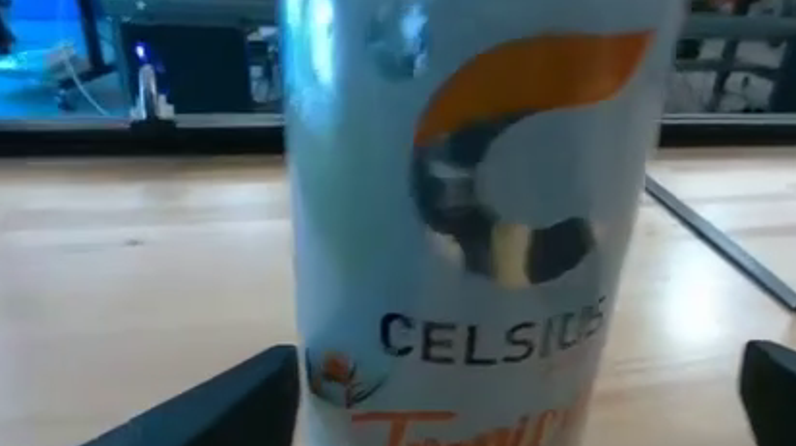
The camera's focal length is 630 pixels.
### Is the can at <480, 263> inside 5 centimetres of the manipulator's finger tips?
Yes

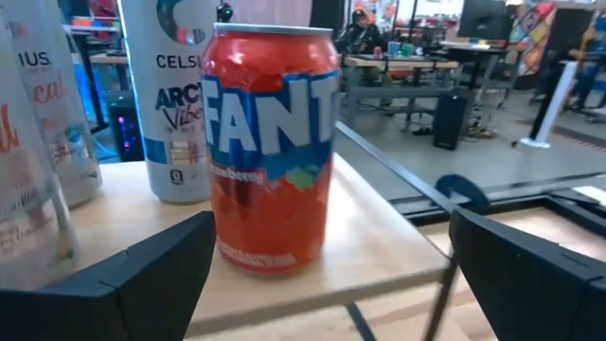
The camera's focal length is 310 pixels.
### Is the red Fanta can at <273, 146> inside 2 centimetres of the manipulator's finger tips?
No

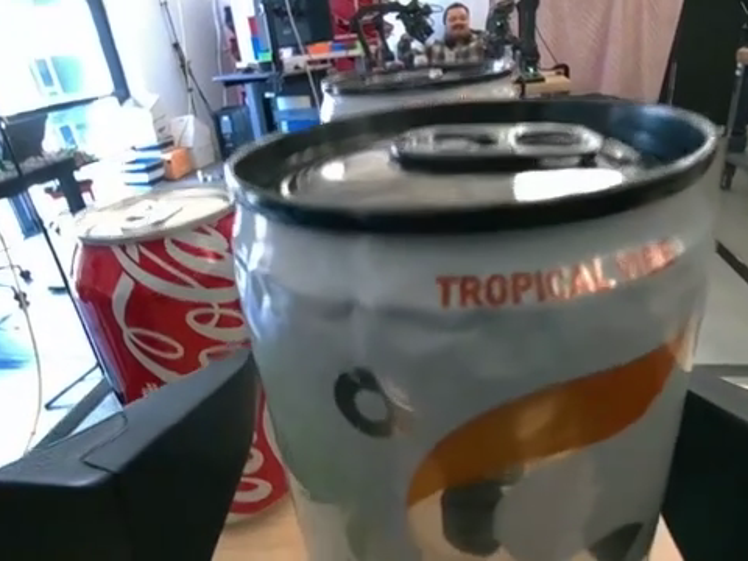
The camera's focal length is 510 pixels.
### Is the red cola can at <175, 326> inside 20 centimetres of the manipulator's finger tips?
Yes

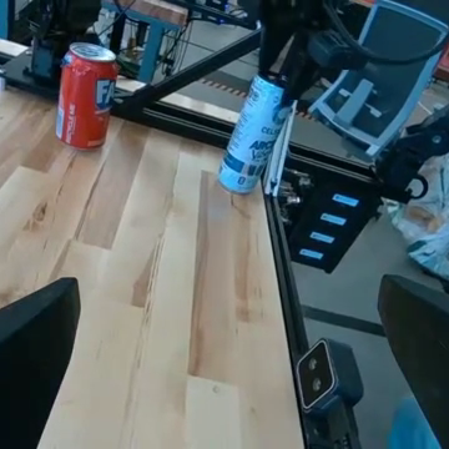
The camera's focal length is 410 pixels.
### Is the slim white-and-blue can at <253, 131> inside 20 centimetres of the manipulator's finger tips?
No

